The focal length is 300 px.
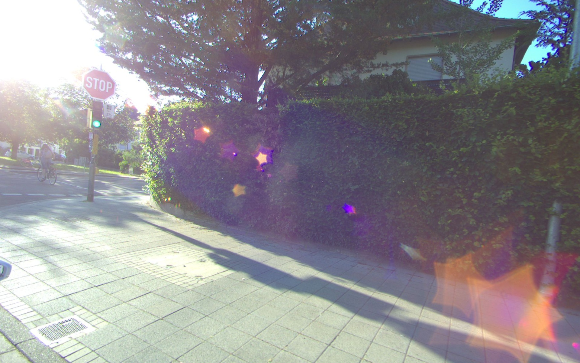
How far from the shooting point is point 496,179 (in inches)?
173

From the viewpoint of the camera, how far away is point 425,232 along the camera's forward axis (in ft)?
16.2

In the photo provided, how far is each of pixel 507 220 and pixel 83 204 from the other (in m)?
10.6

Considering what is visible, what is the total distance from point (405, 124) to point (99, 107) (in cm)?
3868

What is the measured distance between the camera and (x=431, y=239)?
5.02 metres

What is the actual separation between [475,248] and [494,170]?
117 cm

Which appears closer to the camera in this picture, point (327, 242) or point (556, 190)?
point (556, 190)

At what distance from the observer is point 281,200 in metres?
6.27

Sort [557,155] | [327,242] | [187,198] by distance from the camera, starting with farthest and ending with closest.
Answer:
1. [187,198]
2. [327,242]
3. [557,155]

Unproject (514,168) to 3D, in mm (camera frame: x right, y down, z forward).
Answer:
(3170, -294, 4229)

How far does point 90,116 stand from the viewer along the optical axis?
107 feet

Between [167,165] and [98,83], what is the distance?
146 inches

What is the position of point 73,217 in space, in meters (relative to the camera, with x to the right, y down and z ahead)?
(-5.07, 0.63, 6.95)

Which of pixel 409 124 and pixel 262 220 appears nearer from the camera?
pixel 409 124

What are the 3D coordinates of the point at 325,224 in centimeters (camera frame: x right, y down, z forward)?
(67, 67, 587)

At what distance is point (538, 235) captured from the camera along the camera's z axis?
13.9ft

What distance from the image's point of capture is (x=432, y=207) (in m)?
4.85

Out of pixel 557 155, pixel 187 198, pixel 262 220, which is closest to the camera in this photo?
pixel 557 155

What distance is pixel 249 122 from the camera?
22.6 ft

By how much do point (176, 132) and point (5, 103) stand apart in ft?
96.6

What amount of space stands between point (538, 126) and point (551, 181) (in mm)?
751

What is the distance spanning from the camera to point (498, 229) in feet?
14.3
